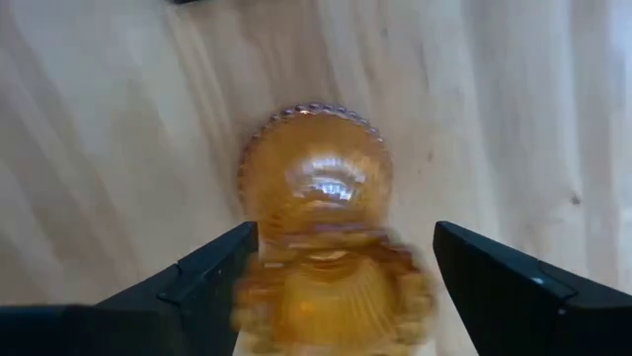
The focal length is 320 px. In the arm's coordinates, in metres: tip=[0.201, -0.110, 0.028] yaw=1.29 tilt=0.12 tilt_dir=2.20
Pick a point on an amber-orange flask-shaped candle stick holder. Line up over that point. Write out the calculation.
Amber-orange flask-shaped candle stick holder: pixel (334, 297)
Spot straight below the gripper: (352, 233)
Gap right in the image ≈ -0.009 m
Gap up in the image ≈ -0.009 m
Image right, in the arm's axes = (cos(yaw), sin(yaw)) = (cos(1.29), sin(1.29)) = (0.277, 0.961)
Image up, in the arm's axes = (-sin(yaw), cos(yaw)) = (-0.961, 0.277)
Move = gap right × image right + gap up × image up = -0.009 × (0.277, 0.961) + (-0.009) × (-0.961, 0.277) = (0.006, -0.011) m
New position = tip + move = (0.201, -0.110) + (0.006, -0.011) = (0.207, -0.121) m
Length of the move = √(0.006² + (-0.011)²) = 0.013 m
Already lined up (within 0.02 m)? 0.013 < 0.02, so yes
